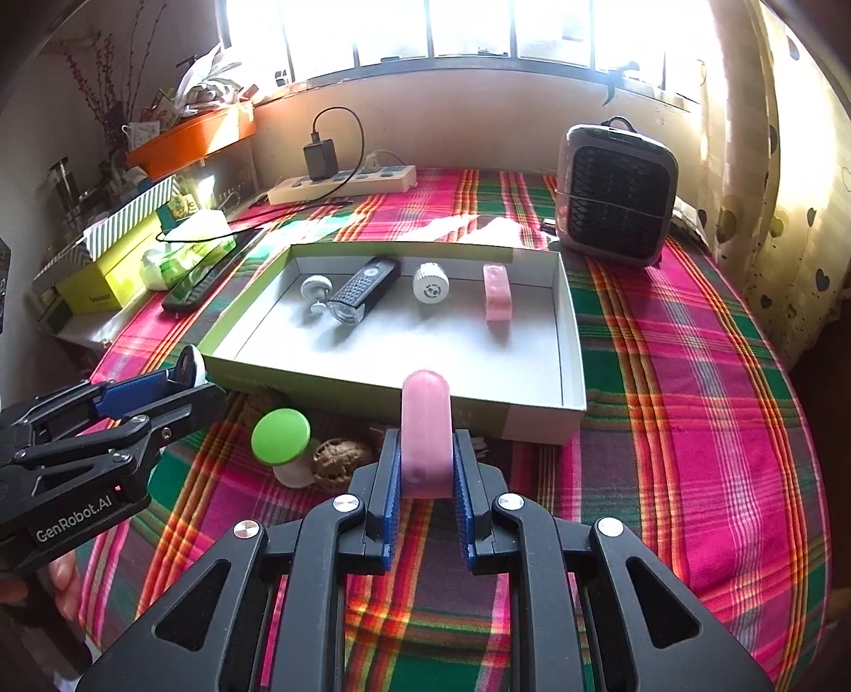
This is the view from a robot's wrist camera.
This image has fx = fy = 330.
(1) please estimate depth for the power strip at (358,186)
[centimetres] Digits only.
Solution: 43.9
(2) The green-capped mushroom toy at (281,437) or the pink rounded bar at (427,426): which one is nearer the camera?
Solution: pink rounded bar
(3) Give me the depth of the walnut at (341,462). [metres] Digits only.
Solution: 0.142
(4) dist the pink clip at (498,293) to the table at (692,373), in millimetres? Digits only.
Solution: 163
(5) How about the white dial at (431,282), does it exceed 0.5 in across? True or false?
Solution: True
